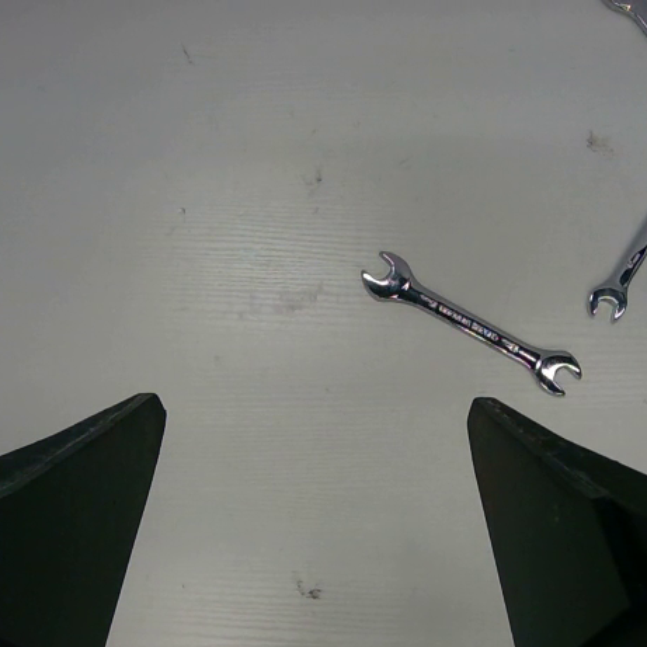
With respect to the gripper, is the wrench located at (397, 287) located on the left or on the right?
Answer: right
What's the forward offset of the wrench located at (397, 287) from the fingertips along the tool axis (centimeters)? Say it as you would aloud.
Answer: eighteen centimetres
